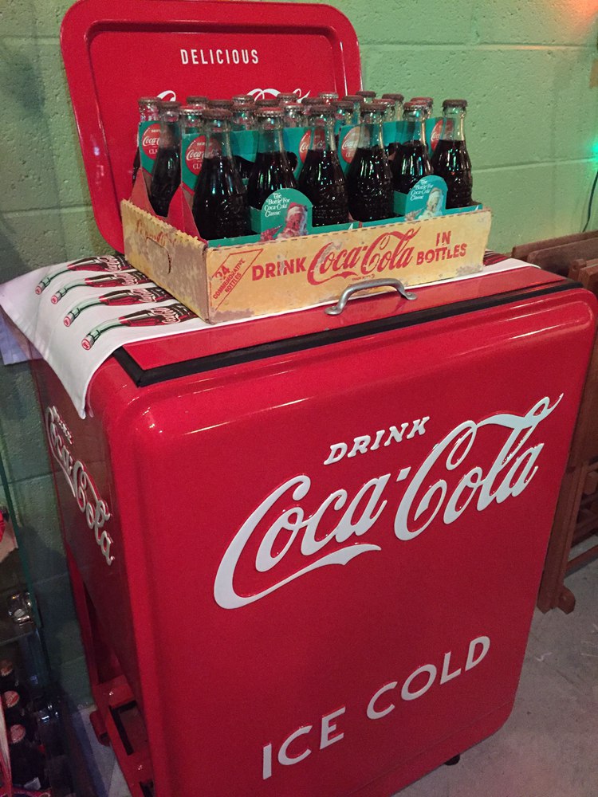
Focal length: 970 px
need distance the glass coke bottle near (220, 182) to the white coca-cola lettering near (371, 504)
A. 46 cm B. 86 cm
A.
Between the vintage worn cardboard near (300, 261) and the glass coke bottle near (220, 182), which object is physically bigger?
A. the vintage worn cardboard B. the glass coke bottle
A.
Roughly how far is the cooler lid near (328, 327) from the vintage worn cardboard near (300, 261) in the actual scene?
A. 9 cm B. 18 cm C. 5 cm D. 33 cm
A.
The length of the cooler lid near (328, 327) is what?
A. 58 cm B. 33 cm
A.
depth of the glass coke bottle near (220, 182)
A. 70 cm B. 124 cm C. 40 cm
B.
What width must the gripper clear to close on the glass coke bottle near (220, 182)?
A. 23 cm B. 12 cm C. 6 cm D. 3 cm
C.
